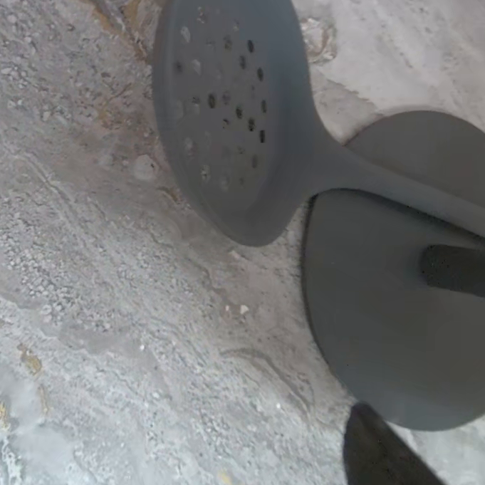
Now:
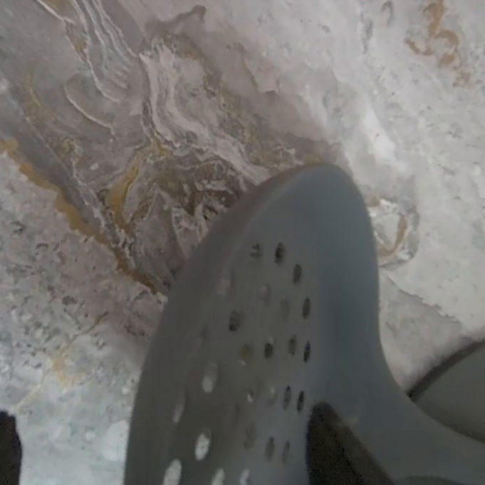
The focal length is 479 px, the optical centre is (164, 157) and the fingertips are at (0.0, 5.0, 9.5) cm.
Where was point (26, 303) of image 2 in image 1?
[79, 75]
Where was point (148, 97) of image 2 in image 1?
out of view
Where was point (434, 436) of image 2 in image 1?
[358, 164]
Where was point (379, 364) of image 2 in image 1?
[315, 119]
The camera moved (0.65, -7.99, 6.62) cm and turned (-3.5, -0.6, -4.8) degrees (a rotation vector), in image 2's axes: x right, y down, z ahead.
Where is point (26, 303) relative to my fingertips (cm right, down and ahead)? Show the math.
In image 1: (79, 75)
Lens distortion: small
With the camera's turn undone = (79, 75) rotated by (3.5, 0.6, 4.8) degrees = (92, 38)
Parallax in y = 38 − 303 = -265 px
Pixels from centre = 38 − 157 = -119 px
Depth = (focal length × move down − pixels from centre × move ahead) / parallax = (479 × (-7.99) − (-119) × 6.62) / (-265) = (-3827.21 − (-787.78)) / (-265) = -3039.43 / (-265) = 11.5 cm
Right of the camera ≈ -3.3 cm
Down from the camera ≈ 3.3 cm
Offset = (right, down, depth) − fingertips = (-3.3, 3.3, 11.5) − (0.0, 5.0, 9.5) = (-3.3, -1.7, 2.0) cm
Would the fingertips close on that exact spot? no
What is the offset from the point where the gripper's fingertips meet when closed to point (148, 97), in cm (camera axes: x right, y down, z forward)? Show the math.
In image 1: out of view, so can't triangulate
Depth by eye ≈ 13.1 cm
Right of the camera = (x − centre x) × depth / focal length = (148 − 164) × 13.1 / 479 = -0.4 cm
Down from the camera = (y − centre y) × depth / focal length = (97 − 157) × 13.1 / 479 = -1.6 cm
Offset = (right, down, depth) − fingertips = (-0.4, -1.6, 13.1) − (0.0, 5.0, 9.5) = (-0.4, -6.6, 3.6) cm
Would the fingertips close on that exact spot? no
